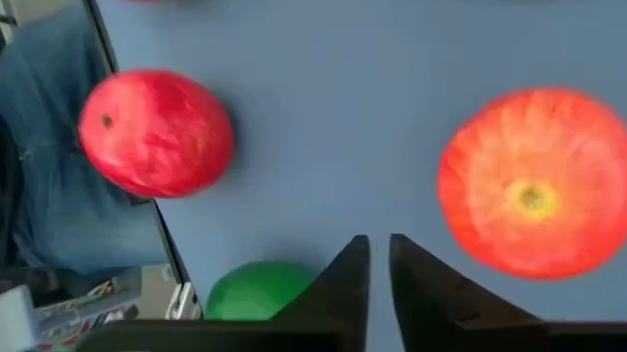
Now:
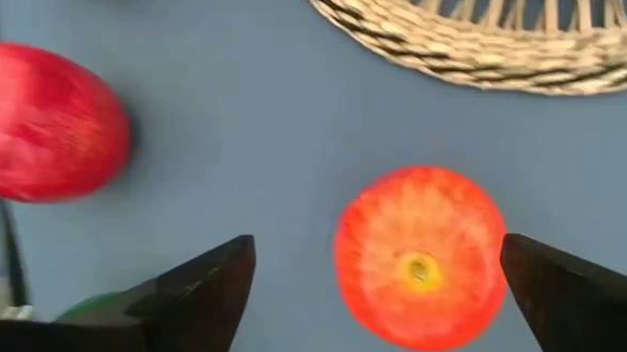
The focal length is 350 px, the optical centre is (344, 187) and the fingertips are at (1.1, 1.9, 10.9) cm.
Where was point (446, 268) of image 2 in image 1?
[563, 190]
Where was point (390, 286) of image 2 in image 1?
[502, 218]
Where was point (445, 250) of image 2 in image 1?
[559, 172]
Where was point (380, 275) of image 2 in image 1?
[490, 208]
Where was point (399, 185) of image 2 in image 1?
[497, 115]
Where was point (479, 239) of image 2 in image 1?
[599, 153]
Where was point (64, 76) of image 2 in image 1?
[174, 88]
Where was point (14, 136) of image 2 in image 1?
[150, 145]
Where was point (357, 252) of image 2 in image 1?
[462, 190]
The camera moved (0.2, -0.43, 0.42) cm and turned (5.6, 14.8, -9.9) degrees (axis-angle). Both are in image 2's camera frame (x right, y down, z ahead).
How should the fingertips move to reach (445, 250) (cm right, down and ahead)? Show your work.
Match in image 1: (559, 172)
Lens distortion: small, but the point shifts too little to triangulate reliably
Depth: about 13.3 cm
Right of the camera = (x - centre x) * depth / focal length = (445 - 344) * 13.3 / 350 = 3.8 cm
Down from the camera = (y - centre y) * depth / focal length = (250 - 187) * 13.3 / 350 = 2.4 cm
From the fingertips = (right, down, depth) - fingertips = (3.8, 2.4, 13.3) - (1.1, 1.9, 10.9) = (2.7, 0.5, 2.4) cm
If I closed now, would that point be between the fingertips? no
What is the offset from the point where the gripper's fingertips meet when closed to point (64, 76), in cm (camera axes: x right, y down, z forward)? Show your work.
Match in image 1: (174, 88)
Lens distortion: small
Corrected for the turn = (174, 88) rotated by (-5.6, -14.8, 9.9) degrees = (72, 70)
Parallax in x = 72 - 64 = 8 px, too small to triangulate
Depth: about 16.4 cm
Right of the camera: about -13.3 cm
Down from the camera: about -5.3 cm
From the fingertips = (right, down, depth) - fingertips = (-13.3, -5.3, 16.4) - (1.1, 1.9, 10.9) = (-14.4, -7.2, 5.5) cm
If I closed now, would that point be between the fingertips? no
